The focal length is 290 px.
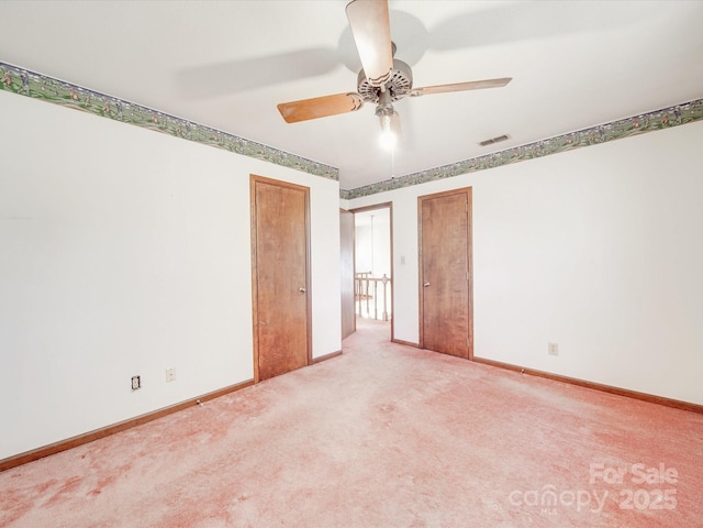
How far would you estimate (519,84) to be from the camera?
6.73ft

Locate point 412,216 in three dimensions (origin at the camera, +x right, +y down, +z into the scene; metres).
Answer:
(0.88, -0.69, 4.14)

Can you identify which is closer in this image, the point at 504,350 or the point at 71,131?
the point at 71,131

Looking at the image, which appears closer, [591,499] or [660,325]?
[591,499]

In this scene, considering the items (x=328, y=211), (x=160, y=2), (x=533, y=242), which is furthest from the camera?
(x=328, y=211)

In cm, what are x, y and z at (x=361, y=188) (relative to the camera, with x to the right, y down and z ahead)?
(17, -125, 481)

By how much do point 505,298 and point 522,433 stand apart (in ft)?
5.29

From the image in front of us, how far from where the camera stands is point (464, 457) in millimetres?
1822

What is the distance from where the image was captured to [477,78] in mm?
1971

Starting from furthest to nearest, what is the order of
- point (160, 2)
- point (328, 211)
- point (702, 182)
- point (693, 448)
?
point (328, 211) → point (702, 182) → point (693, 448) → point (160, 2)

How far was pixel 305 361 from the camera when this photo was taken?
3.46 meters

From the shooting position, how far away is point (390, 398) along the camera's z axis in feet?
8.63

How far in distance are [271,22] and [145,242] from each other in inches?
71.1

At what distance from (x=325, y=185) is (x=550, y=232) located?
8.52ft

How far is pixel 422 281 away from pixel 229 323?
2.54m

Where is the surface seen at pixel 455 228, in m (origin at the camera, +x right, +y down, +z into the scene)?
(1.34, -0.46, 3.72)

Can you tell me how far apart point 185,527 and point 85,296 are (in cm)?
162

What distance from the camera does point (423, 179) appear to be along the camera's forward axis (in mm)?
4020

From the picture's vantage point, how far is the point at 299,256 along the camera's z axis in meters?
3.39

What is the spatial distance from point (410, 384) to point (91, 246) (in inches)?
115

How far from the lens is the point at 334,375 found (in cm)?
318

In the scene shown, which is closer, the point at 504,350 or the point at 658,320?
the point at 658,320

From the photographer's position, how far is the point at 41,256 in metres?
1.88
